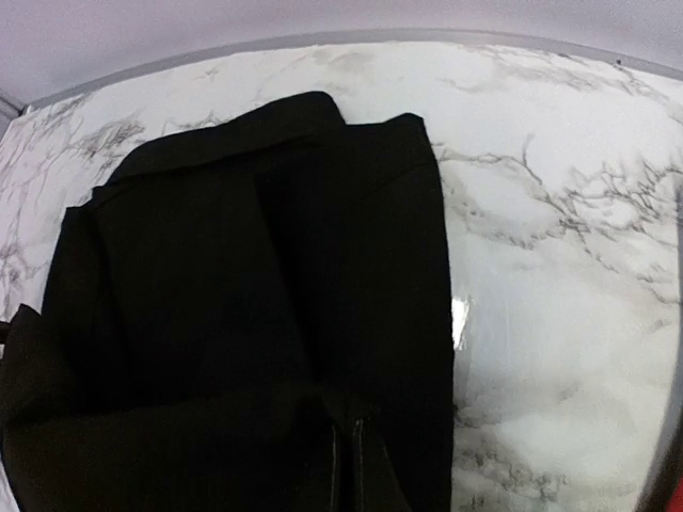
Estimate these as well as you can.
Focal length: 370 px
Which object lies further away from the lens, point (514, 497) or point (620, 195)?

Point (620, 195).

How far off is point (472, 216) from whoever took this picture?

15.1 centimetres.

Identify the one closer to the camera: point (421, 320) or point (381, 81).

Point (421, 320).

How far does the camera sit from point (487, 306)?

13.7 centimetres.

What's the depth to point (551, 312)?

12.8 centimetres.

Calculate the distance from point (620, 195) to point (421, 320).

11.0 centimetres.

